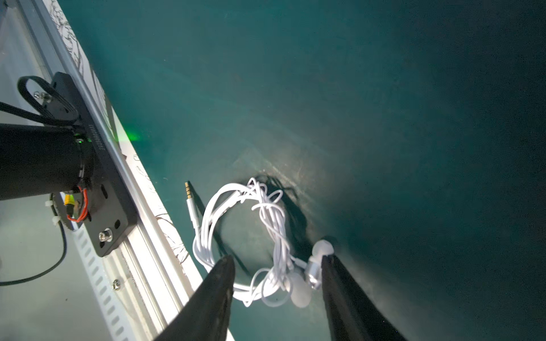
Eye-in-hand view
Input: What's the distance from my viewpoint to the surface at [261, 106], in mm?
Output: 133mm from the camera.
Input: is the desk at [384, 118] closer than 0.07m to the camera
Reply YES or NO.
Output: NO
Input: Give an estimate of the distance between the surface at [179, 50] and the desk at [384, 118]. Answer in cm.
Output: Around 16.4cm.
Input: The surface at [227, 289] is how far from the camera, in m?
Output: The camera is 0.080m from the surface at [227, 289].
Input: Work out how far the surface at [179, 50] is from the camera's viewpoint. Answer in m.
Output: Maybe 0.161m.
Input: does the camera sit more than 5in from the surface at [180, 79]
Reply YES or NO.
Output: YES
